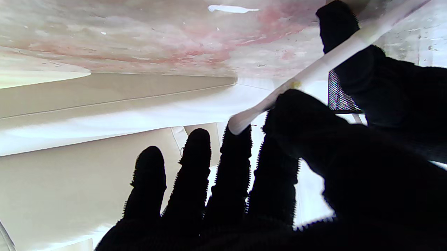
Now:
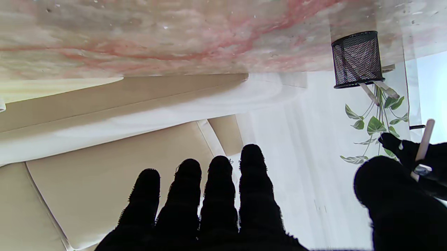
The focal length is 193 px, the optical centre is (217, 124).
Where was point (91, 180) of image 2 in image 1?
[44, 186]
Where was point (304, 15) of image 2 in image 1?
[286, 32]
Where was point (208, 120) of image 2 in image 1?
[184, 127]
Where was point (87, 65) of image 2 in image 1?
[36, 61]
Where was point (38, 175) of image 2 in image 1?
out of view
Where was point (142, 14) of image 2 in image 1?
[58, 18]
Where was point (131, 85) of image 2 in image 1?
[99, 82]
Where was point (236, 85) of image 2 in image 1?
[222, 90]
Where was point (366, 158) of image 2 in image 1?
hidden
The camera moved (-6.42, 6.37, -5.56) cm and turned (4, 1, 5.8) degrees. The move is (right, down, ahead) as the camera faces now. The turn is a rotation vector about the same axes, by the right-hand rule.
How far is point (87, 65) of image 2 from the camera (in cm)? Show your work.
Same point in image 1: (36, 61)
Lens distortion: small
Corrected for the turn = (36, 61) rotated by (-4, -1, -5.8) degrees = (28, 93)
Shift in x = 28 - 87 = -59 px
Pixels from centre = 28 - 217 = -189 px
Depth = (focal length * move right - pixels from centre * move ahead) / shift = (193 * (-6.42) - (-189) * (-5.56)) / (-59) = (-1239.06 - 1050.84) / (-59) = -2289.9 / (-59) = 38.8 cm
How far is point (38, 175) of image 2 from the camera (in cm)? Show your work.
Same point in image 1: out of view, so can't triangulate
Depth by eye ≈ 39.6 cm
